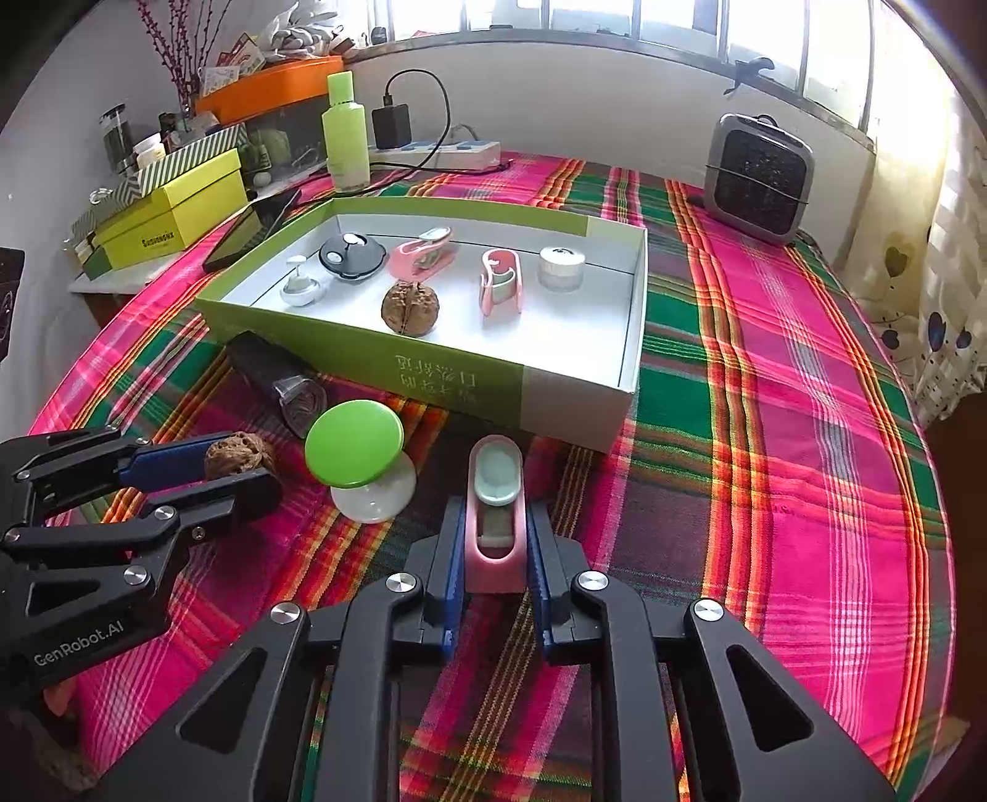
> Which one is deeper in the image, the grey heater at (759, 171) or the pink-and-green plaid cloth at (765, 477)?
the grey heater
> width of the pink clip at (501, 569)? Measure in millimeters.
about 18 millimeters
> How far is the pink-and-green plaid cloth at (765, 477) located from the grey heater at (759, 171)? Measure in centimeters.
about 34 centimeters
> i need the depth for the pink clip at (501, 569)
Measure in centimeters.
about 10 centimeters
